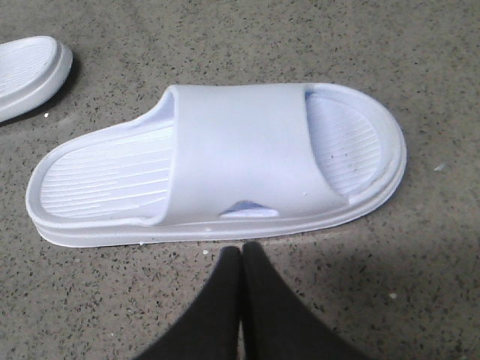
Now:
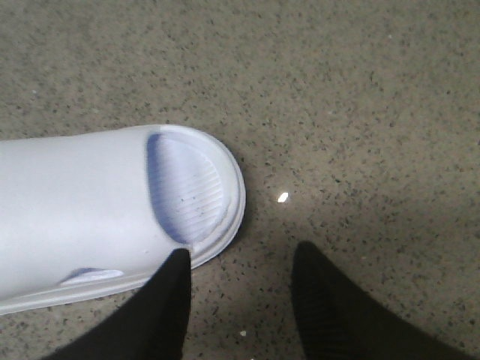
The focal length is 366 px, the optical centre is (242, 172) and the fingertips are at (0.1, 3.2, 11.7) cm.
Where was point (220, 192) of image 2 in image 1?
[378, 150]
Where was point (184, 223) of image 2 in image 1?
[335, 178]
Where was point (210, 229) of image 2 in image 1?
[366, 183]
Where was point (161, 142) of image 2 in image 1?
[312, 101]
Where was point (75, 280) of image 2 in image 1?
[233, 214]
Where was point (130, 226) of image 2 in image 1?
[293, 168]
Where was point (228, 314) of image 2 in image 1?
[376, 274]
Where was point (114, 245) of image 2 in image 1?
[276, 184]
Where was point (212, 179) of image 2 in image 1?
[368, 137]
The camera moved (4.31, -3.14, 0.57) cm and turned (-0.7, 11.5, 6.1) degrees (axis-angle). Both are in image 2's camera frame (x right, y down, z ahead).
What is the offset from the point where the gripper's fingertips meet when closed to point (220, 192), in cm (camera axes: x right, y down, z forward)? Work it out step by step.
In image 1: (378, 150)
Lens distortion: small
Corrected for the turn = (378, 150) rotated by (0.7, -11.5, -6.1) degrees = (296, 137)
Parallax in x = 296 - 220 = 76 px
Pixels from centre = 296 - 242 = 54 px
Depth = (focal length × move right - pixels from centre × move ahead) / parallax = (366 × 4.31 - 54 × 0.57) / 76 = (1577.46 - 30.78) / 76 = 1546.68 / 76 = 20.4 cm
Right of the camera = (x - centre x) × depth / focal length = (220 - 242) × 20.4 / 366 = -1.2 cm
Down from the camera = (y - centre y) × depth / focal length = (192 - 172) × 20.4 / 366 = 1.1 cm
From the fingertips = (right, down, depth) - fingertips = (-1.2, 1.1, 20.4) - (0.1, 3.2, 11.7) = (-1.3, -2.1, 8.7) cm
Between the fingers? no
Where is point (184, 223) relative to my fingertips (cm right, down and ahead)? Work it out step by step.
In image 1: (335, 178)
Lens distortion: small
Corrected for the turn = (335, 178) rotated by (0.7, -11.5, -6.1) degrees = (260, 168)
Parallax in x = 260 - 184 = 76 px
Pixels from centre = 260 - 242 = 18 px
Depth = (focal length × move right - pixels from centre × move ahead) / parallax = (366 × 4.31 - 18 × 0.57) / 76 = (1577.46 - 10.26) / 76 = 1567.2 / 76 = 20.6 cm
Right of the camera = (x - centre x) × depth / focal length = (184 - 242) × 20.6 / 366 = -3.3 cm
Down from the camera = (y - centre y) × depth / focal length = (223 - 172) × 20.6 / 366 = 2.9 cm
From the fingertips = (right, down, depth) - fingertips = (-3.3, 2.9, 20.6) - (0.1, 3.2, 11.7) = (-3.4, -0.3, 8.9) cm
Between the fingers? no
